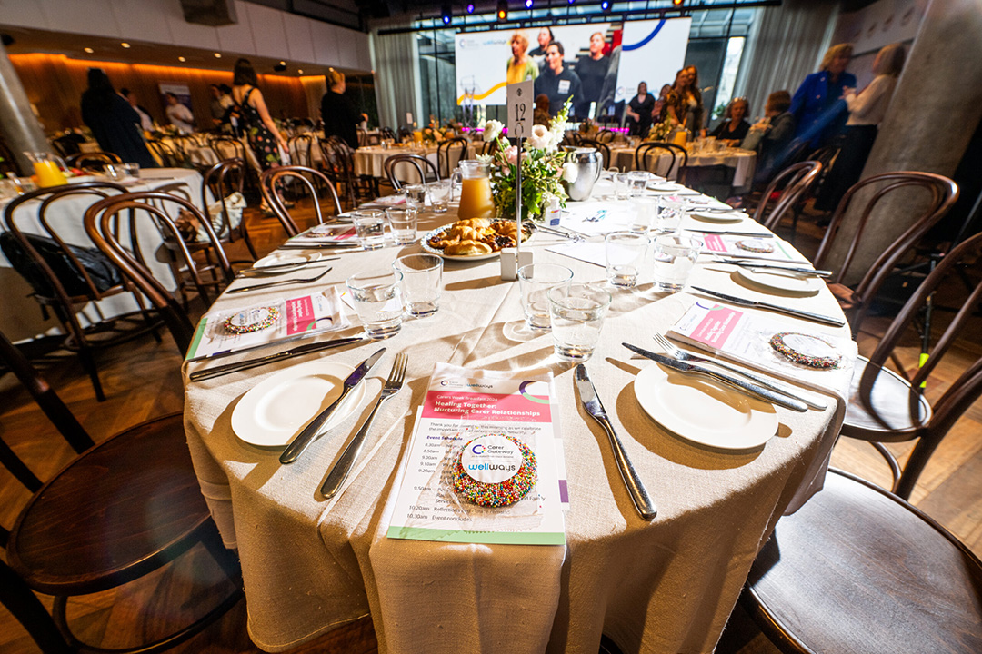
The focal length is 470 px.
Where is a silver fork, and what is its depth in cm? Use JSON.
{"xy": [738, 371], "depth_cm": 51.9}
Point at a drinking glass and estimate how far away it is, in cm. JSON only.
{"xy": [576, 319], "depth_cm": 53.1}
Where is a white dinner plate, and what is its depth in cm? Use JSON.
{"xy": [704, 410], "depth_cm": 45.9}
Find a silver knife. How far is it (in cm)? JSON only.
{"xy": [725, 379], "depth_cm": 48.8}
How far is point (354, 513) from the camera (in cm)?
37.9
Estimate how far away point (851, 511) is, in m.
0.626
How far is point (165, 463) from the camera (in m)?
0.709
